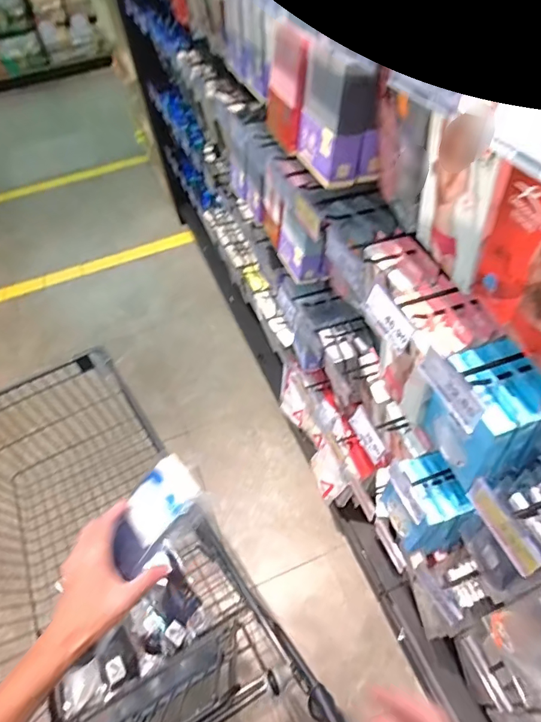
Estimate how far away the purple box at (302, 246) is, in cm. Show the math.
Edge pixels: (290, 209), (296, 283)
Physical size ~ 15.6 cm
Apparent size = sqrt((296 - 290)**2 + (283 - 209)**2) = 74 px
Focal length ~ 440 px
Depth = focal length * physical size / apparent size = 440 * 15.6 / 74 = 92.8 cm
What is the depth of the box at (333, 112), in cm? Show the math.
Edge pixels: (326, 37), (324, 187)
Physical size ~ 21.5 cm
Apparent size = sqrt((326 - 324)**2 + (187 - 37)**2) = 150 px
Depth = focal length * physical size / apparent size = 440 * 21.5 / 150 = 63.1 cm
